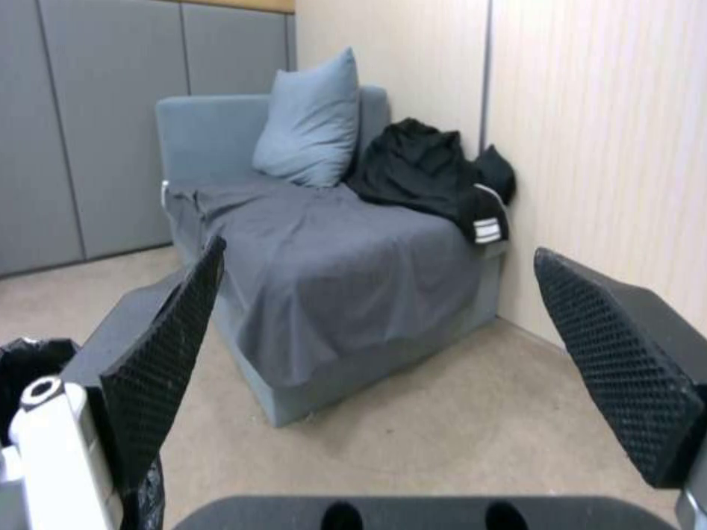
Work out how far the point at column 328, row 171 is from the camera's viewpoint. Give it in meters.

Somewhere near 1.293m.

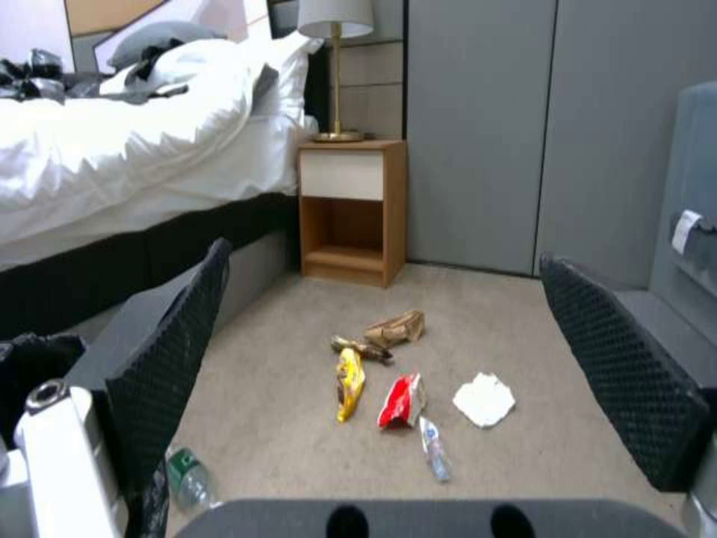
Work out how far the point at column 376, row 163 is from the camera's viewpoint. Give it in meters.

Somewhere near 1.320m.

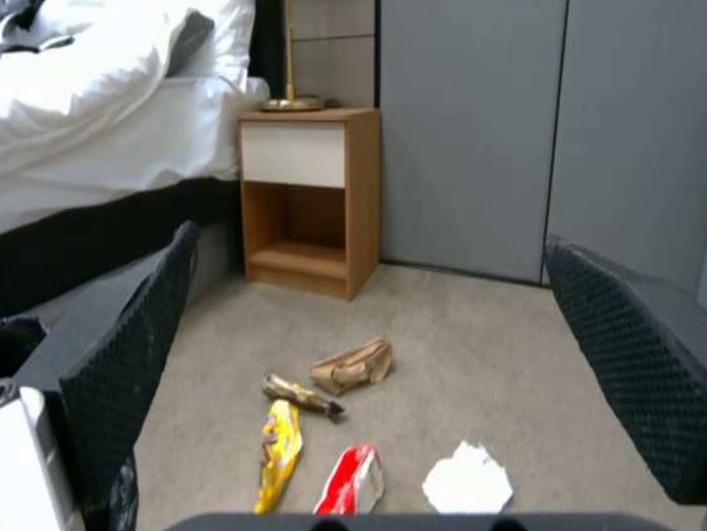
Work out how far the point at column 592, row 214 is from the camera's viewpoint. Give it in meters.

Somewhere near 1.233m.

